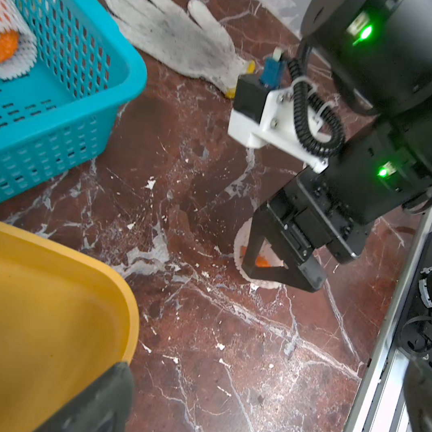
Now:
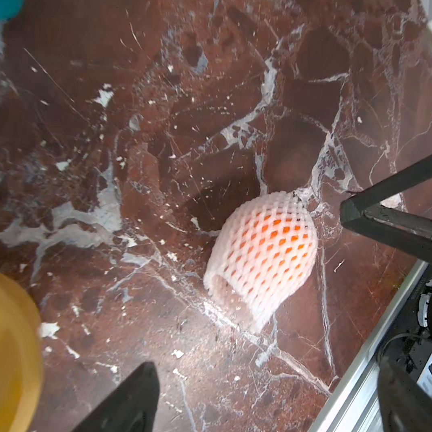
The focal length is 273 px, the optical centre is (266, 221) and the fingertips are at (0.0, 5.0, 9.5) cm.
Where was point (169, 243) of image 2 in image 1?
[202, 265]
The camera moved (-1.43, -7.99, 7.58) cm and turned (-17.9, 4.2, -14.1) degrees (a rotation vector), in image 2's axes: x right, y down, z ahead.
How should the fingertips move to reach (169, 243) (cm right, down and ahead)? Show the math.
Same point in image 1: (202, 265)
Lens distortion: small
Corrected for the turn = (202, 265) rotated by (17.9, -4.2, 14.1) degrees = (181, 160)
Disparity in y = 160 - 243 = -83 px
Pixels from centre = 160 - 221 = -61 px
Depth = (focal length · move down - pixels from centre · move ahead) / disparity = (273 · (-7.99) - (-61) · 7.58) / (-83) = (-2181.27 - (-462.38)) / (-83) = -1718.89 / (-83) = 20.7 cm
Right of the camera ≈ -7.3 cm
Down from the camera ≈ 1.5 cm
From the fingertips = (right, down, depth) - fingertips = (-7.3, 1.5, 20.7) - (0.0, 5.0, 9.5) = (-7.3, -3.5, 11.2) cm
If I closed now, would that point be between the fingertips? no
